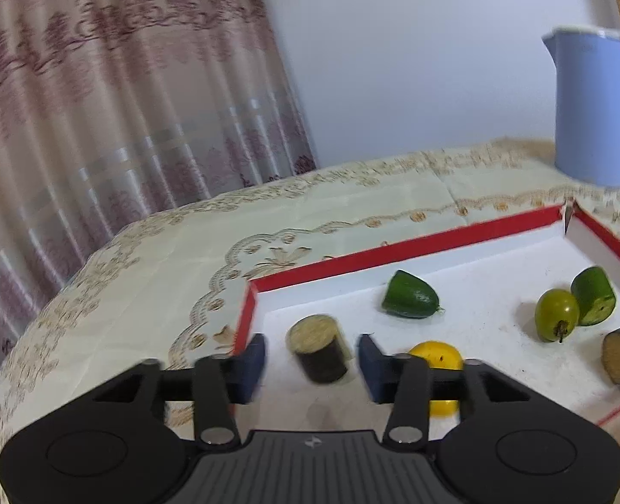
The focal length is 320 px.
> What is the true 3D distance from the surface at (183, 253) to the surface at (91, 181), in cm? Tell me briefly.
The surface at (91, 181) lies at a distance from the surface at (183, 253) of about 53.9 centimetres.
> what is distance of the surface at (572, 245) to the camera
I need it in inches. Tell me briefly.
In camera coordinates, the surface at (572, 245) has a depth of 9.1 inches.
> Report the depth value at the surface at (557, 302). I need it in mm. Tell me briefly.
The depth of the surface at (557, 302) is 157 millimetres.
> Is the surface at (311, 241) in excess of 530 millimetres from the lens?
No
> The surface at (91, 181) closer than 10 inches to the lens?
No
